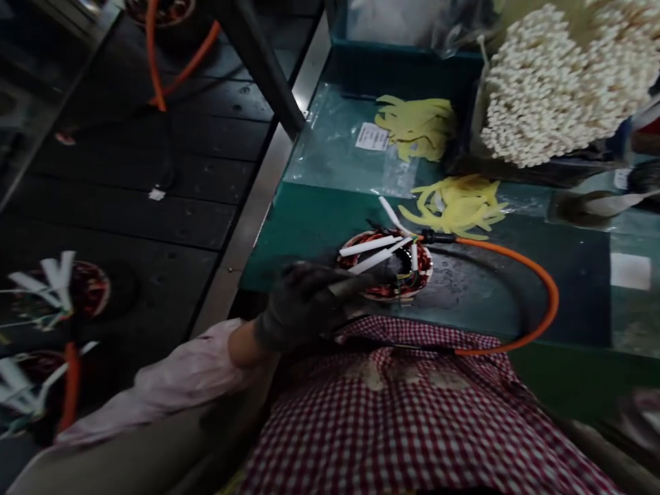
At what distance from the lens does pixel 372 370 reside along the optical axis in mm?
241

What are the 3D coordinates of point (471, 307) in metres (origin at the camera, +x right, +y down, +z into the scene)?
(0.199, 0.111, 0.276)

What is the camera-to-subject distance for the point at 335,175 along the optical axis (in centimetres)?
33.9

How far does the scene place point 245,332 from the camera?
0.843 ft

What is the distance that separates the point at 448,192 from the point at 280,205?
25.7 cm

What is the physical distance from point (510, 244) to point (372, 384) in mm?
296

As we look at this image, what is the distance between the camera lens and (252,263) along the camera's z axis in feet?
1.124

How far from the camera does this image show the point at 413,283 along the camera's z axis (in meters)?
0.240

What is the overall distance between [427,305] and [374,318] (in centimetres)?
12.7

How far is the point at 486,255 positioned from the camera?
0.283m

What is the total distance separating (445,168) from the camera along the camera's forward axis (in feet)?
1.028

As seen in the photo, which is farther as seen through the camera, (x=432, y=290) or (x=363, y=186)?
(x=363, y=186)

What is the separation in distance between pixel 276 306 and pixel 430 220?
25.2 cm

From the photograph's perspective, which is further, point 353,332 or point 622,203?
point 353,332

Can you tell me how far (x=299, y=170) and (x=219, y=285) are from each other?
26.6 cm

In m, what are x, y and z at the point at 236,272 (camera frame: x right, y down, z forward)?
(-0.138, 0.050, 0.349)

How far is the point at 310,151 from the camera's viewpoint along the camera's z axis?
35.5 cm

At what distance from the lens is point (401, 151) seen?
1.081 ft

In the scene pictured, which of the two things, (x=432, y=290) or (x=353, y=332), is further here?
(x=353, y=332)

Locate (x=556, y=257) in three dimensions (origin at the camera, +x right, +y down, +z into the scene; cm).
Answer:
(32.3, 1.9, 26.6)

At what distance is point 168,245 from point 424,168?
0.439 meters
